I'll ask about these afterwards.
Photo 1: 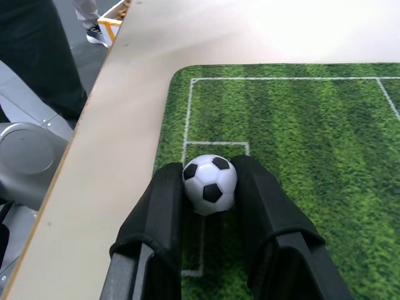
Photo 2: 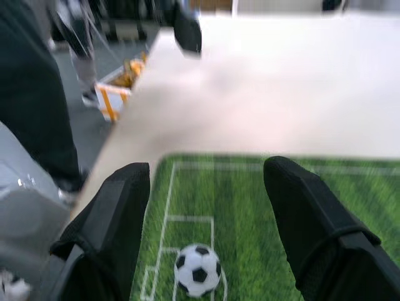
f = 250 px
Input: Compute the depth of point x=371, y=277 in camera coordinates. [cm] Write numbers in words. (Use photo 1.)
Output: Eight centimetres.
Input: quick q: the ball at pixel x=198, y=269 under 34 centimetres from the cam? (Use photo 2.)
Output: Yes.
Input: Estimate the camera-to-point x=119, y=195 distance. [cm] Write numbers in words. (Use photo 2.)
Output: Seven centimetres.
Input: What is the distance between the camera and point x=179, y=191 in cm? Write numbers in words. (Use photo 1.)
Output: Seven centimetres.
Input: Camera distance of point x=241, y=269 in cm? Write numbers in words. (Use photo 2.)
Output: Fourteen centimetres.
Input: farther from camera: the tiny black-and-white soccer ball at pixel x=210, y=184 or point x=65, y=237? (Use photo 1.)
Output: Point x=65, y=237.
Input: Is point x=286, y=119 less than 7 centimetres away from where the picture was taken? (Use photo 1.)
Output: No.
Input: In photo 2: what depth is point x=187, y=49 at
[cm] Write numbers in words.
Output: Twenty-six centimetres.
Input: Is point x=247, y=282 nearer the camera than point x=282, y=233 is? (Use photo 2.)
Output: No.
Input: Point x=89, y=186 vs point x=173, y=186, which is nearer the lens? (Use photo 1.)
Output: Point x=173, y=186.
